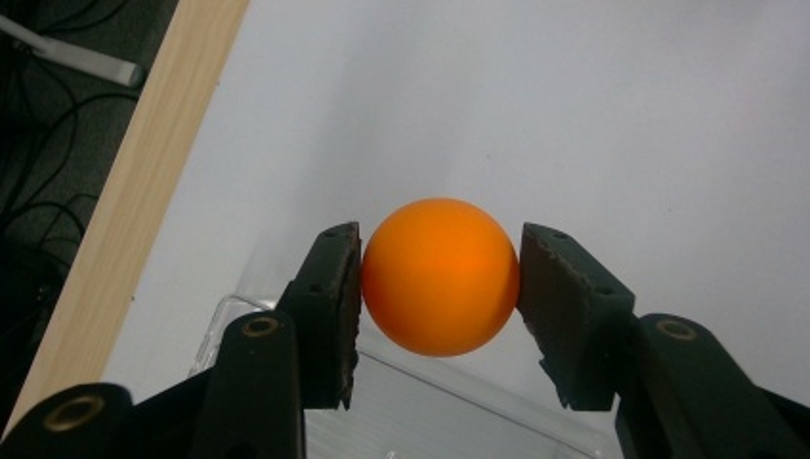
Question: Width of the orange ball greater than 62 mm? (Y/N)
Answer: N

Question: From where this photo was taken, how far away is the orange ball? Report lengths in millimetres.
Answer: 80

